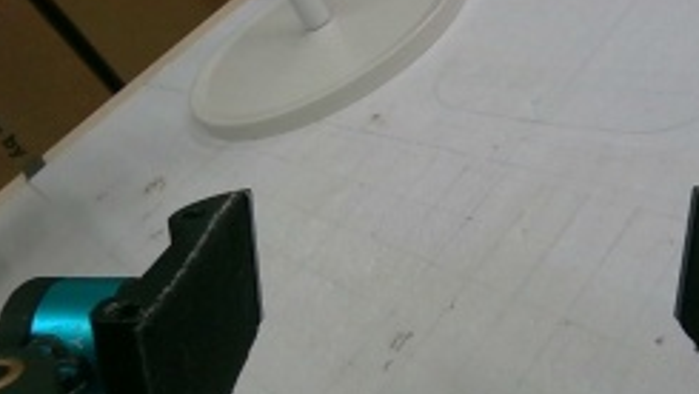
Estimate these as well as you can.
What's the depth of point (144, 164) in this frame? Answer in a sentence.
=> Point (144, 164) appears at a camera distance of 43.0cm.
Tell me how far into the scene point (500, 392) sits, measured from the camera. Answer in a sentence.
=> In camera coordinates, point (500, 392) has a depth of 17.8cm.
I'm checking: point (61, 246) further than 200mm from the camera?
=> yes
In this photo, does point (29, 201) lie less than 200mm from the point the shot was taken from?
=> no
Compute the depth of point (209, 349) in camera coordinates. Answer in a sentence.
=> Relative to the camera, point (209, 349) sits at a depth of 8.7cm.
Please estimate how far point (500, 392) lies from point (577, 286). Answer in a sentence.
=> As the crow flies, point (500, 392) to point (577, 286) is 4.2cm.
